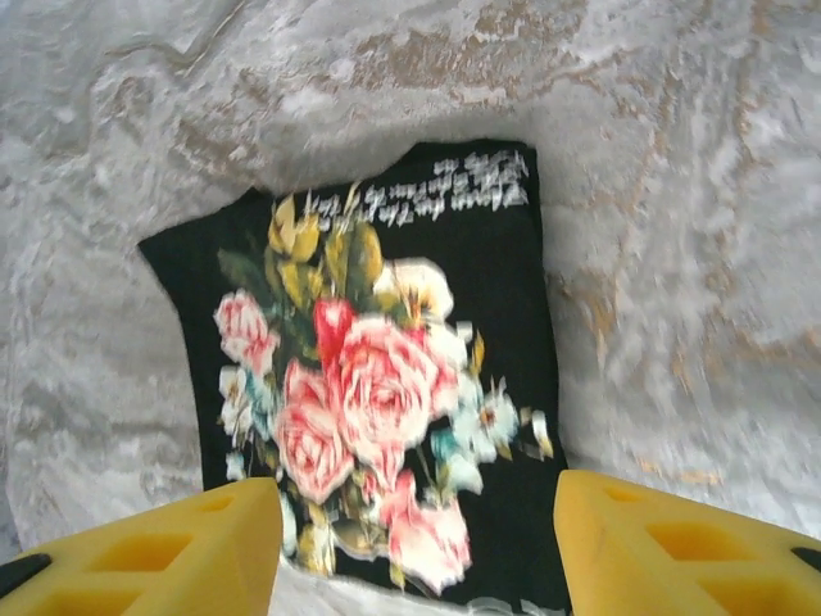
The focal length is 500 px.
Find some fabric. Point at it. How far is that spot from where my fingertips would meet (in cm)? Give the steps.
Where the fingertips would meet: at (417, 498), depth: about 9.3 cm
Fabric: at (366, 320), depth: about 25.1 cm
Forward = object depth - fingertip depth = 25.1 - 9.3 = 15.8 cm
Right of the fingertips: about -2.4 cm
Down from the fingertips: about -3.0 cm
Total distance = sqrt(forward^2 + right^2 + down^2) = sqrt(15.8^2 + (-2.4)^2 + (-3.0)^2) = 16.3 cm
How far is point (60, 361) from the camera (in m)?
0.48
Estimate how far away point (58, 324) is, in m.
0.47
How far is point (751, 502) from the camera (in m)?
0.21
